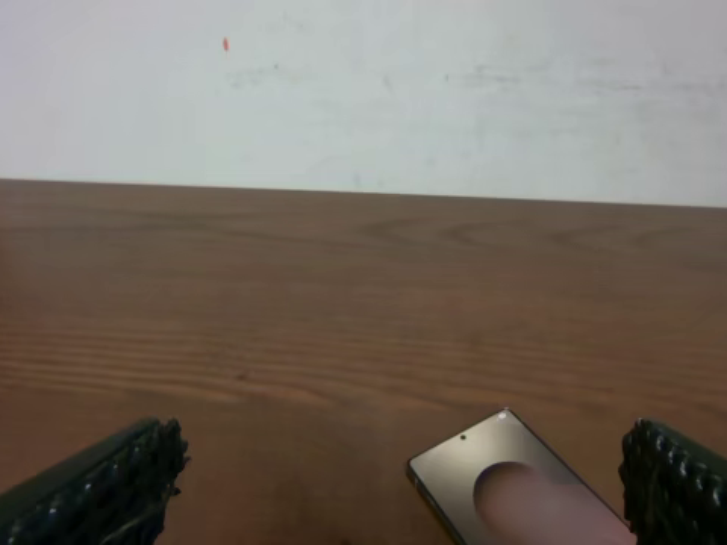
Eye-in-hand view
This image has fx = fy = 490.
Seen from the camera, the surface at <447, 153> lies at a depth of 22.8 inches.
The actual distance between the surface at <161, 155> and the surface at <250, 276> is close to 10.0 inches.
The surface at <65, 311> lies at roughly 16.3 inches from the camera.
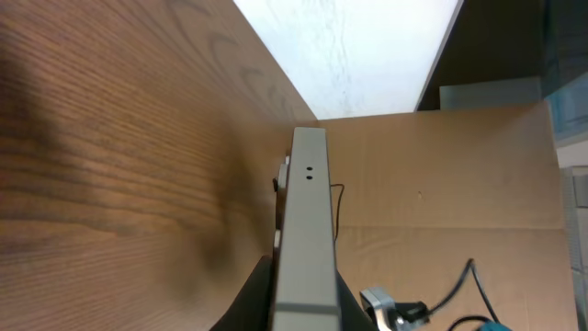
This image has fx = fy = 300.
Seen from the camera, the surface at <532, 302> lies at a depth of 35.5 inches.
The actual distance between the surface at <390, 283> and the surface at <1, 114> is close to 42.3 inches.
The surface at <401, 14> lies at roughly 21.0 inches from the camera.
